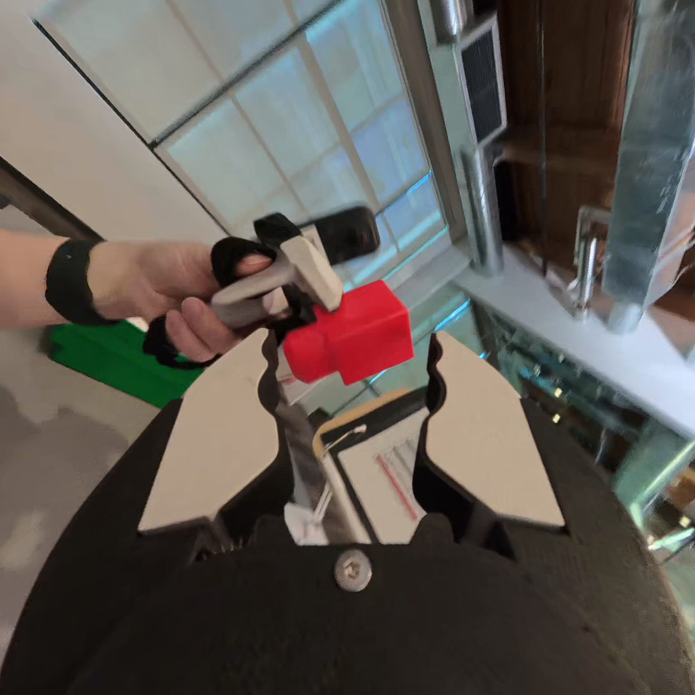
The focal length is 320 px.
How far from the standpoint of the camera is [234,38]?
2185mm

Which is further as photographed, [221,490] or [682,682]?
[221,490]

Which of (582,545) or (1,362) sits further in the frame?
(1,362)

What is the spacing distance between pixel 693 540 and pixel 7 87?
686.7 centimetres

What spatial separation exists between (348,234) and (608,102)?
3090 mm

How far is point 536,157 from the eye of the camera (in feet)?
8.372

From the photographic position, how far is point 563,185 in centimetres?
289.6

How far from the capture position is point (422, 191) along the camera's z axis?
3.405 meters

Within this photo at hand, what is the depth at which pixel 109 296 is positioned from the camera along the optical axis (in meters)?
0.238

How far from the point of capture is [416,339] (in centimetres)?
480.1

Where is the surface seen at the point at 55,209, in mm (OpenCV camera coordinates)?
(-1948, -934, 2213)

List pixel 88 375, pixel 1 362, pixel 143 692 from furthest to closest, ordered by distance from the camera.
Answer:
pixel 88 375
pixel 1 362
pixel 143 692

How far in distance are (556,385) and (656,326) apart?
181.7 cm

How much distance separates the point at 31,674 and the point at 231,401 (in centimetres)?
5.5

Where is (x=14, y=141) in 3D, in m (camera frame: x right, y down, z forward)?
(-2.007, -1.254, 2.001)

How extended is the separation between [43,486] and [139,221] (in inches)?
109.19

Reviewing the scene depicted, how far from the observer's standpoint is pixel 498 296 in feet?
11.034

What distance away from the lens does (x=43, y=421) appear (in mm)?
342

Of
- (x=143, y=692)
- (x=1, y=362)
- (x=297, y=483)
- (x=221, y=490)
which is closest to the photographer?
(x=143, y=692)

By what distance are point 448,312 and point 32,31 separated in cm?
455.8

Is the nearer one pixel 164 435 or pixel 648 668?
pixel 648 668

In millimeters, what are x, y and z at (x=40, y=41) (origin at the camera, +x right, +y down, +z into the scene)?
(-1697, -1704, 1831)

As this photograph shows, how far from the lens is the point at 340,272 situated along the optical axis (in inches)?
141.97
